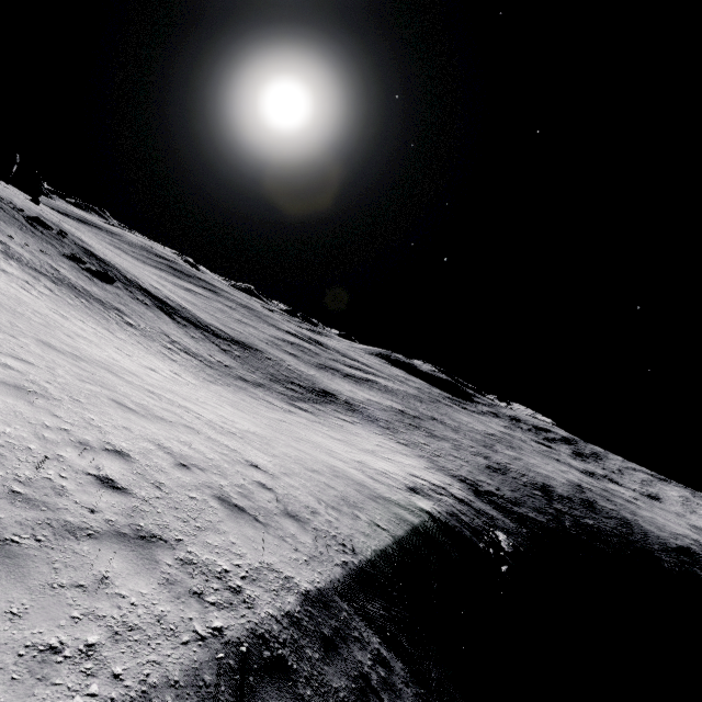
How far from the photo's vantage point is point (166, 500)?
5.61 metres

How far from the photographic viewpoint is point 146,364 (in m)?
18.2

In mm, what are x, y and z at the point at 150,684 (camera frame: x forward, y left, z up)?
(2969, 1693, -2825)

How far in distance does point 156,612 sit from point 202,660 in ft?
2.19

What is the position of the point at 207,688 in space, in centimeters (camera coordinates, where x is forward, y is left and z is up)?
(334, 136, -321)

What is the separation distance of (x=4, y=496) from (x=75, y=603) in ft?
5.11

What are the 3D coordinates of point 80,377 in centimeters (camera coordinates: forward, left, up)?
(904, 696, -69)

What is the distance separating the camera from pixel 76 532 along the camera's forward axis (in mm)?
3939

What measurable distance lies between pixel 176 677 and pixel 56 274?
32.3 meters

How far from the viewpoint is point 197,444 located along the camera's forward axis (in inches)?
348

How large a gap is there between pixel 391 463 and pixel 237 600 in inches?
907

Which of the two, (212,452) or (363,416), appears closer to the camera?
(212,452)

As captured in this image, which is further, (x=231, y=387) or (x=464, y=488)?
(x=464, y=488)

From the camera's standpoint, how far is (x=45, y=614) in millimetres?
2951

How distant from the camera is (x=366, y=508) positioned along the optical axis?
1260 centimetres

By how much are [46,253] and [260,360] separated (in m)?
23.5

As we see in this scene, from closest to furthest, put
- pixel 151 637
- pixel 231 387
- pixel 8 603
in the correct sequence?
pixel 8 603, pixel 151 637, pixel 231 387

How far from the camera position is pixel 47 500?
4.11 meters

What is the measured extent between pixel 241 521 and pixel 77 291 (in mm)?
28199

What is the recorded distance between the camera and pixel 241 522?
6.46 m

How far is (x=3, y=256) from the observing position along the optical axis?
21594mm

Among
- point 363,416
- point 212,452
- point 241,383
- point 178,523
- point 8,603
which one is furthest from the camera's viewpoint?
point 363,416

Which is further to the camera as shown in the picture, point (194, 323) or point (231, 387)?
point (194, 323)
